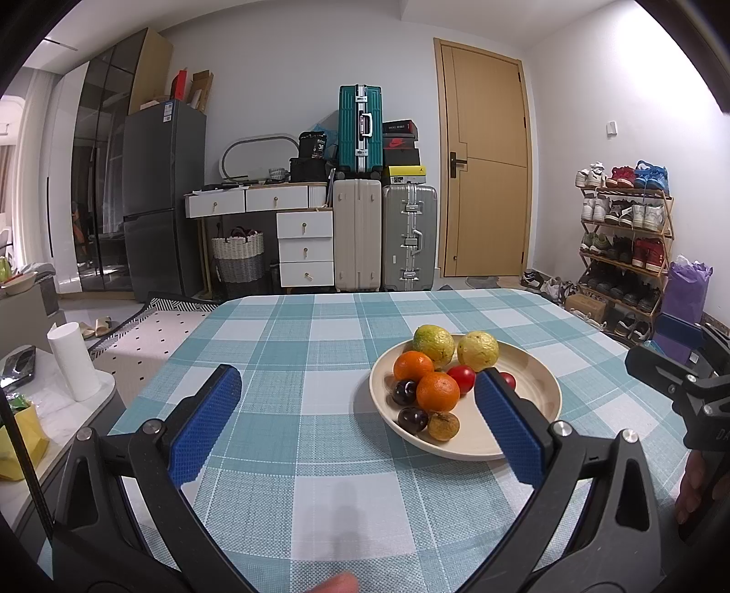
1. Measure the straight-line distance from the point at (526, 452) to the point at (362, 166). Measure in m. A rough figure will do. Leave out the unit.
1.90
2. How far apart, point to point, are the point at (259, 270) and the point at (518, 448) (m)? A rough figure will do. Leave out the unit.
2.02
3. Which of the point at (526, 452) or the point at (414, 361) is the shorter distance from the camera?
point at (526, 452)
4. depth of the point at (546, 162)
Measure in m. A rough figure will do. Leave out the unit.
2.29
